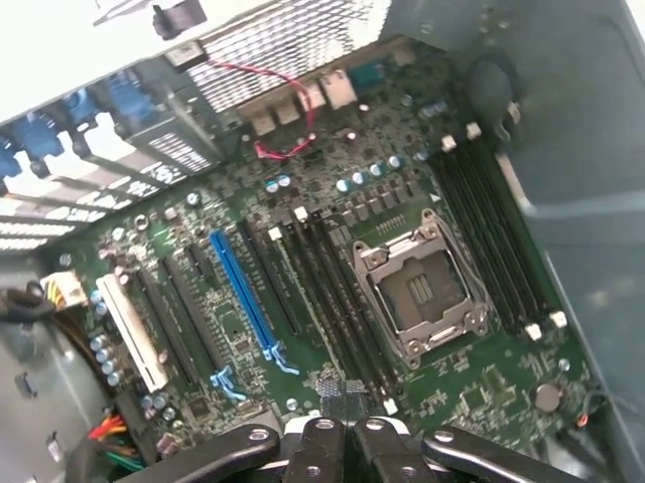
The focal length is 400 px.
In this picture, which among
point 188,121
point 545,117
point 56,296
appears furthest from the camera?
point 56,296

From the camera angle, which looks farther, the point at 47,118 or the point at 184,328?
the point at 184,328

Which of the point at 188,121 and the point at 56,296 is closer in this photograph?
the point at 188,121

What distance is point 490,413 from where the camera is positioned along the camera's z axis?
11.76 inches

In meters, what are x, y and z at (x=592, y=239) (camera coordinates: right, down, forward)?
(0.164, -0.004, 0.238)

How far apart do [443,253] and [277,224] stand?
0.408 feet

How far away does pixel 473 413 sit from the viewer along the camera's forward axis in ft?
0.978

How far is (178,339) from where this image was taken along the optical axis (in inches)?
11.21

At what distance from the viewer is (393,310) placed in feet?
0.959

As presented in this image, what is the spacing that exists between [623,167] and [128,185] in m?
0.274

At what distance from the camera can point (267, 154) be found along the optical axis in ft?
0.930

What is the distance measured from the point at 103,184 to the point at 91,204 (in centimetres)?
3.2

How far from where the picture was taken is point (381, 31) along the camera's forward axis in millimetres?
246

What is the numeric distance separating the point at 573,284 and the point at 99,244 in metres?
0.340

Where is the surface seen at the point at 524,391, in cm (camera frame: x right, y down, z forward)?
(15.5, 11.1, 30.0)

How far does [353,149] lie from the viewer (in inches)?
11.53

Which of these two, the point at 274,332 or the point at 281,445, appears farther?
the point at 274,332

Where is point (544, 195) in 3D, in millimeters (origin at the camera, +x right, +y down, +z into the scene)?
(152, -34, 269)

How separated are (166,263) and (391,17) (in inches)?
8.46

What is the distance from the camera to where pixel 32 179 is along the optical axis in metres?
0.181

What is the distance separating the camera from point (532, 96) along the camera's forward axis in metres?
0.233

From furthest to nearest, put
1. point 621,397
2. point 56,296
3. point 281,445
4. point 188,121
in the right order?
point 621,397
point 56,296
point 188,121
point 281,445

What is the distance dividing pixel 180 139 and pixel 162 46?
0.071 m
